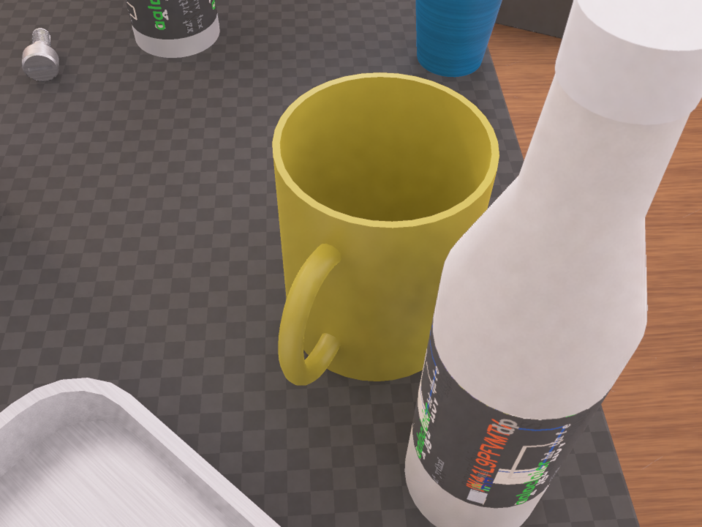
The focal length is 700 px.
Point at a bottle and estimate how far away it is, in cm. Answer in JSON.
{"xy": [553, 269], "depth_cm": 17.2}
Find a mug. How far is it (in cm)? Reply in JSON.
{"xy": [377, 176], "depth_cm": 35.6}
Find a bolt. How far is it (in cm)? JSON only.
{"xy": [40, 58], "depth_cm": 46.6}
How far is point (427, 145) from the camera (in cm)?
33.1
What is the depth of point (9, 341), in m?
0.35
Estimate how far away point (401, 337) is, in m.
0.31
